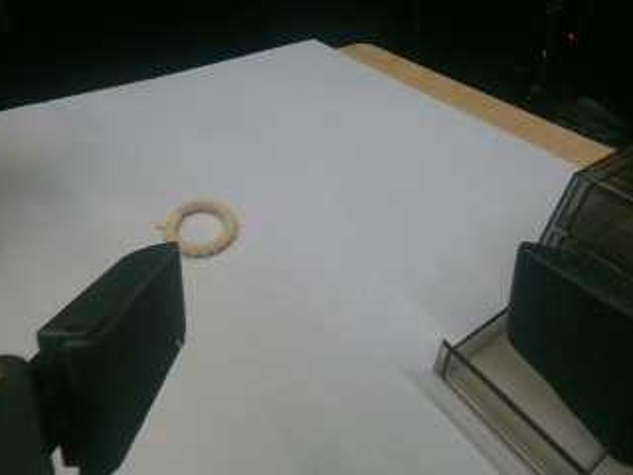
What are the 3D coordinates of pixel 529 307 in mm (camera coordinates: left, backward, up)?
(-42, -85, -14)

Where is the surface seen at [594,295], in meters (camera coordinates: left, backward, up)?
(-0.046, -0.072, -0.010)

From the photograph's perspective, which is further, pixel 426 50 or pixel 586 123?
pixel 586 123

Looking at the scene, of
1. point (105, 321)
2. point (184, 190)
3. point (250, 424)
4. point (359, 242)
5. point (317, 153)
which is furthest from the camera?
point (317, 153)

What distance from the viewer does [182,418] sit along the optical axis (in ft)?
0.713

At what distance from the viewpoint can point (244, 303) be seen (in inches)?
10.80

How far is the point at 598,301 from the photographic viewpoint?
0.072m

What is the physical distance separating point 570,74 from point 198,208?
6.714ft

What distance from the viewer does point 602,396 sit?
0.072 m

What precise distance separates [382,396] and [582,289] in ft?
0.568

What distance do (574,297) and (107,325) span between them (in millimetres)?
76

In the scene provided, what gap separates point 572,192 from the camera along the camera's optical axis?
21.2 centimetres

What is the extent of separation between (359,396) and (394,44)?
4.330ft

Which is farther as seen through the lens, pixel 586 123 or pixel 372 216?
pixel 586 123

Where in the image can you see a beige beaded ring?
(200, 226)

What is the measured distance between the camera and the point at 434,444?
0.212m

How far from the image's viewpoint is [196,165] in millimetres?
395

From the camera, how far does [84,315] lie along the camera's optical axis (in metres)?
0.061
